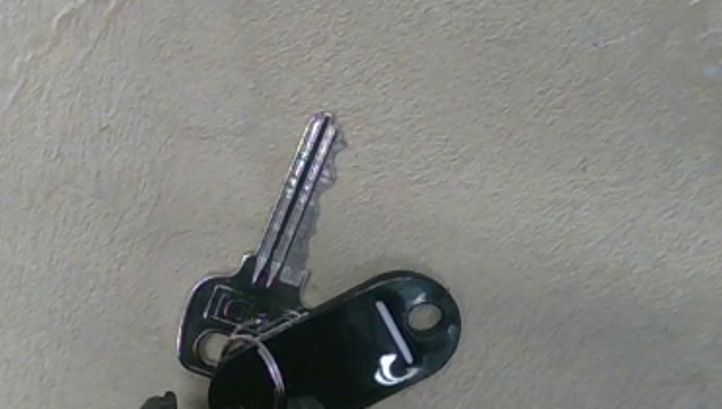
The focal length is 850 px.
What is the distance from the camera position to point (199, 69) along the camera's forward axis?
14.5 centimetres

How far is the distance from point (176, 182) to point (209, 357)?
3.3 cm

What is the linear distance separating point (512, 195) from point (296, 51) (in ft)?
0.150

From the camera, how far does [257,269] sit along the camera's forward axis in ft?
0.499

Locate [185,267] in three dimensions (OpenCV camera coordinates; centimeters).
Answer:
(-3.2, 1.2, 15.1)

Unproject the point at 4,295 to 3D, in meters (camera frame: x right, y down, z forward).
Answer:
(-0.066, 0.017, 0.149)

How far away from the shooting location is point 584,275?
0.158 m

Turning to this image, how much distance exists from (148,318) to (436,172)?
5.8cm

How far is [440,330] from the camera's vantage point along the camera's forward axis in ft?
0.511

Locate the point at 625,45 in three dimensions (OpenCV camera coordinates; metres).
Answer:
(0.044, -0.026, 0.151)

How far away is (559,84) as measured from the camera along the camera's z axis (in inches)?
5.96

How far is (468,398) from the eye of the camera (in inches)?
6.32

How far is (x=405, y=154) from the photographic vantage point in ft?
0.496

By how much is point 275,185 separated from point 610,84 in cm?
6.0

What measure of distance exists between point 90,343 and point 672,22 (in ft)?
0.382

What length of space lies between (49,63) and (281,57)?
0.132ft

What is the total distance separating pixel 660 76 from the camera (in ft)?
0.501

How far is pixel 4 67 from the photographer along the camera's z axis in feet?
0.466
